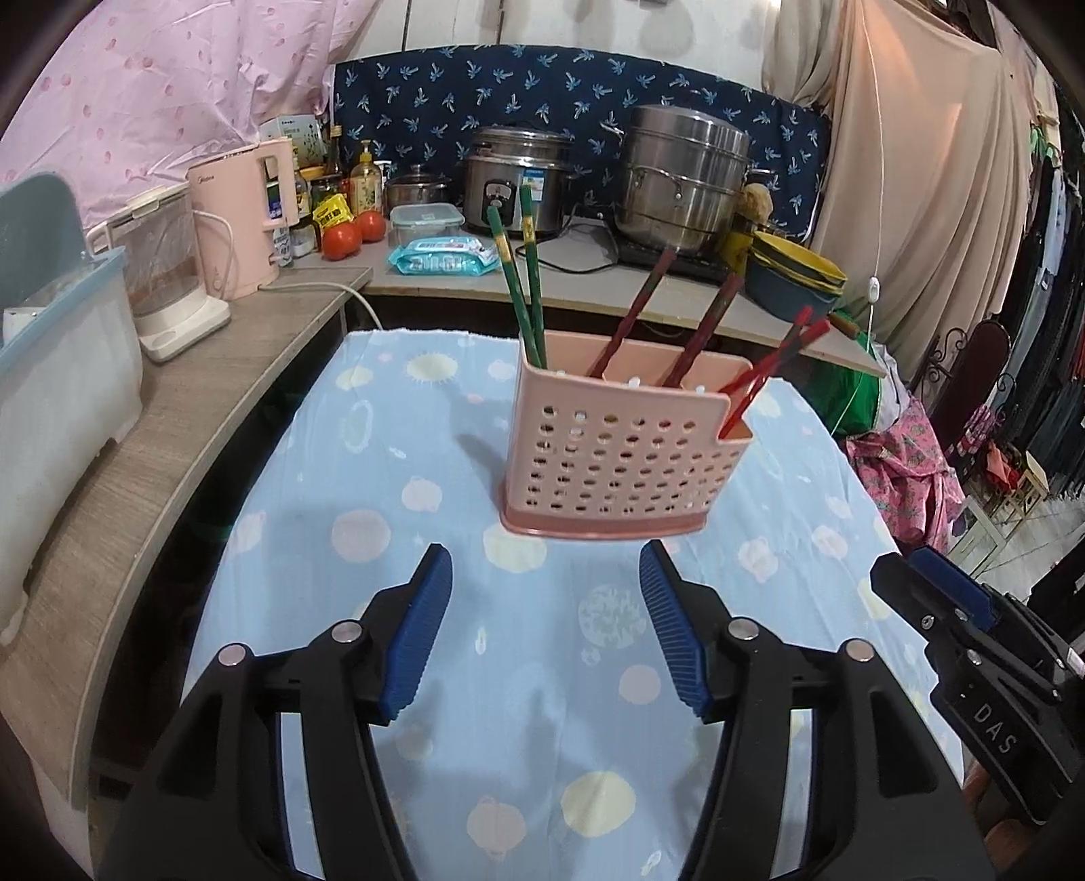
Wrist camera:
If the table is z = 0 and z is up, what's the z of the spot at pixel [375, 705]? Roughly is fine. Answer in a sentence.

It's 20 cm up.

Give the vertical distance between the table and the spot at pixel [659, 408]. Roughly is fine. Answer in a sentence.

Its height is 13 cm.

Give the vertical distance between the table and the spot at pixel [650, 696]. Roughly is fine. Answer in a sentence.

Its height is 0 cm.

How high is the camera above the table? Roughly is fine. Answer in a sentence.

It's 28 cm up.

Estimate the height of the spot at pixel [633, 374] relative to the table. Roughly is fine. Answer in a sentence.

Its height is 11 cm.

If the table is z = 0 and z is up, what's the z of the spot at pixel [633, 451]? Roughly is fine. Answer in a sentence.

It's 9 cm up.

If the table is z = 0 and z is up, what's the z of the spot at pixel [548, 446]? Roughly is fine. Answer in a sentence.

It's 9 cm up.

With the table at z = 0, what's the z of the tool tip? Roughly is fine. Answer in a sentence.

I'd estimate 17 cm.

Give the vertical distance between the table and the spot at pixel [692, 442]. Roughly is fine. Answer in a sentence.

It's 10 cm up.

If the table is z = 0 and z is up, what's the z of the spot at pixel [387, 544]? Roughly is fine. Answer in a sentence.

Its height is 0 cm.

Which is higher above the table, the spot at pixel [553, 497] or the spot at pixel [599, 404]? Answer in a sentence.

The spot at pixel [599, 404] is higher.

